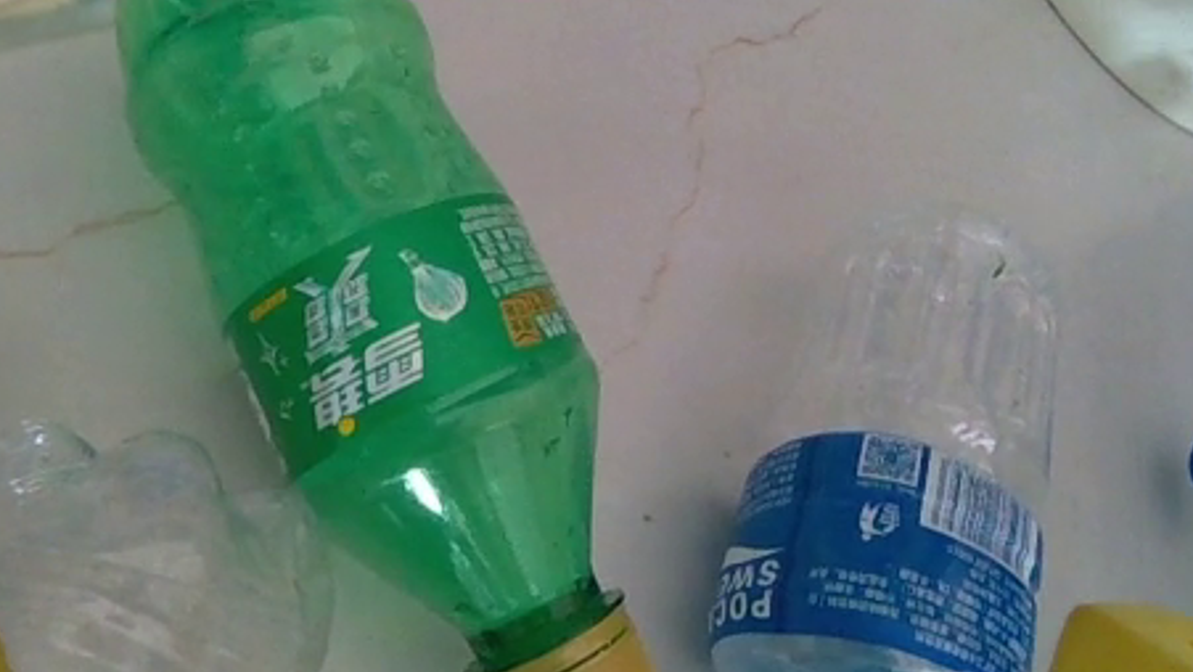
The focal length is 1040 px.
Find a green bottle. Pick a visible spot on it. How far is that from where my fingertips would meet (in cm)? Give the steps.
Where the fingertips would meet: pixel (526, 663), depth ≈ 9.4 cm
Green bottle: pixel (416, 363), depth ≈ 16.8 cm
Forward = object depth − fingertip depth = 16.8 − 9.4 = 7.4 cm
Right of the fingertips ≈ -1.7 cm
Down from the fingertips ≈ -2.1 cm
Total distance = √(forward² + right² + down²) = √(7.4² + (-1.7)² + (-2.1)²) = 7.9 cm
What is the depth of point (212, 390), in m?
0.210
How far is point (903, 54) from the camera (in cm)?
36.7
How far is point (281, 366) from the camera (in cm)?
17.5
